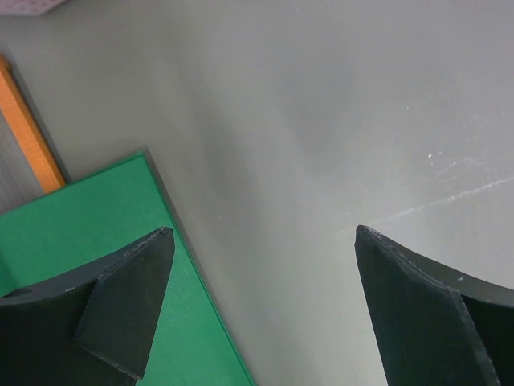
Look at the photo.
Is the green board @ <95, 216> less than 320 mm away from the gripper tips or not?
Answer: Yes
